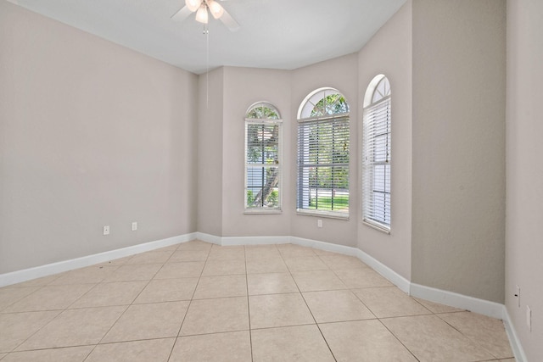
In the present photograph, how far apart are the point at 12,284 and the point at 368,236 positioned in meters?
4.10

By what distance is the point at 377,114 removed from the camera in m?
3.22

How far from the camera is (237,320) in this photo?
2.01 m

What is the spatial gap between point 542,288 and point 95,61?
4728 mm

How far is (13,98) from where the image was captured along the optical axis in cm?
263

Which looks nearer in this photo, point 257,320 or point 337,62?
point 257,320

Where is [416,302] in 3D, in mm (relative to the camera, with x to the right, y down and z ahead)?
(1358, 1139, 2336)

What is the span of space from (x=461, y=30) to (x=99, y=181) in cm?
433

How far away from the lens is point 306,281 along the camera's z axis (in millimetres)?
2766

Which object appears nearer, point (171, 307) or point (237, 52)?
point (171, 307)

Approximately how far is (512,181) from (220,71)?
402 cm

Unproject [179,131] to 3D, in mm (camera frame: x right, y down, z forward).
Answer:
(-1587, -848, 4289)

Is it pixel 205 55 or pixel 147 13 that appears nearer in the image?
pixel 147 13

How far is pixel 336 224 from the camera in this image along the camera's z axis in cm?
382

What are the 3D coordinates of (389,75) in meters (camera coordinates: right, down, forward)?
(1.35, -1.20, 2.85)

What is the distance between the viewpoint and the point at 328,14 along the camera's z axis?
2793 millimetres

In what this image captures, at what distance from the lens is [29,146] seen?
108 inches

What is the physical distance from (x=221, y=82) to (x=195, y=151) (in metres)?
1.28

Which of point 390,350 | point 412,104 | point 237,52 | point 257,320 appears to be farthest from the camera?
point 237,52

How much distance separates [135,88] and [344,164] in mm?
3310

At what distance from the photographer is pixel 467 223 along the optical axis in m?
2.18

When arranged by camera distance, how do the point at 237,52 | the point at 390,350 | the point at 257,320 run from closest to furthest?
the point at 390,350 → the point at 257,320 → the point at 237,52

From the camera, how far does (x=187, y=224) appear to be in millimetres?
4449
